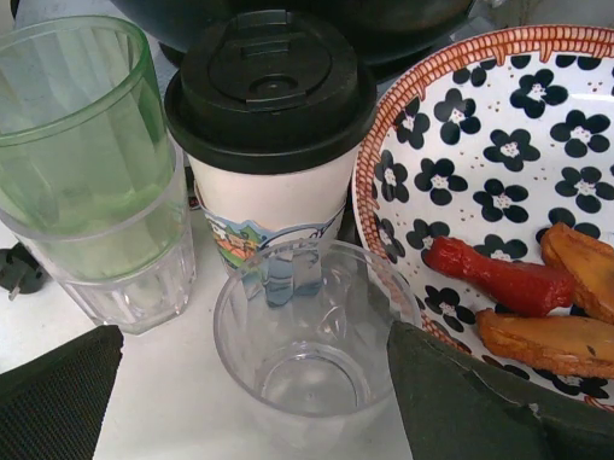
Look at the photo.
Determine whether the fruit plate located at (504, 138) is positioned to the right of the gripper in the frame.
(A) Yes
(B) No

(A) Yes

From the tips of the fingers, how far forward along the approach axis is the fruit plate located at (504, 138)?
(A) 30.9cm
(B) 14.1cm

(B) 14.1cm

